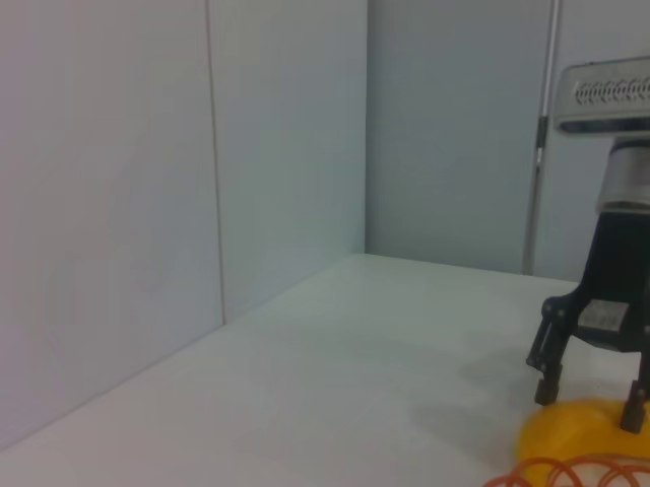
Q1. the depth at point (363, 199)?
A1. 37.1 inches

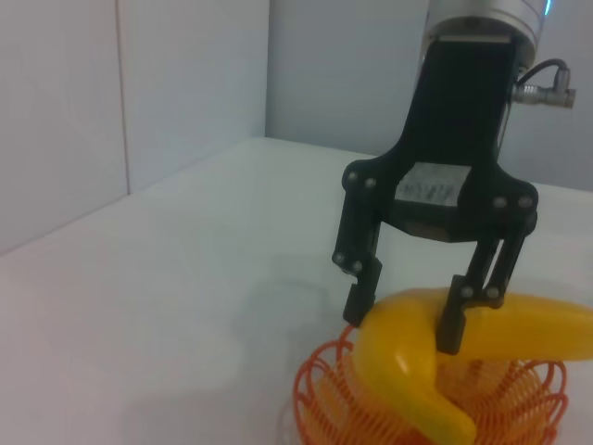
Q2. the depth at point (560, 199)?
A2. 29.2 inches

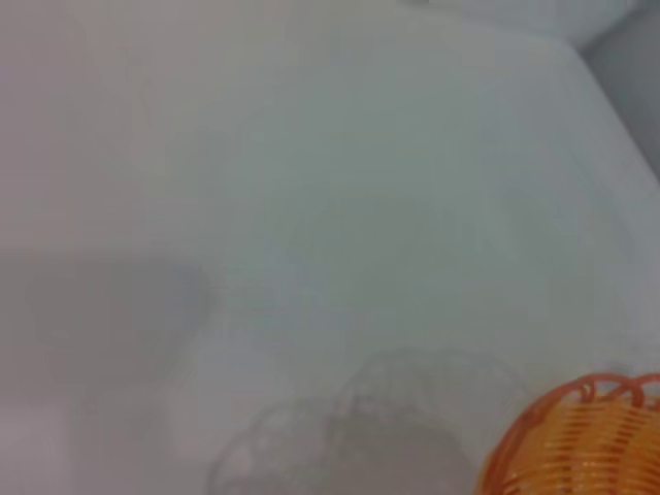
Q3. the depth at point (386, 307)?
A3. 13.7 inches

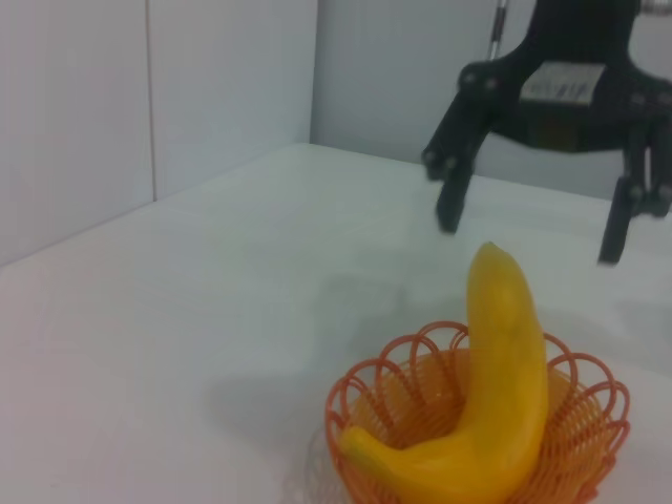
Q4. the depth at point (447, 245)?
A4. 24.6 inches

